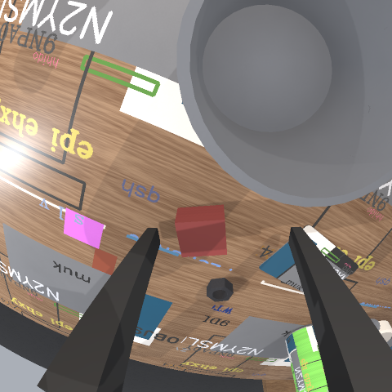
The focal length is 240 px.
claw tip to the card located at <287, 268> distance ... 2.6in
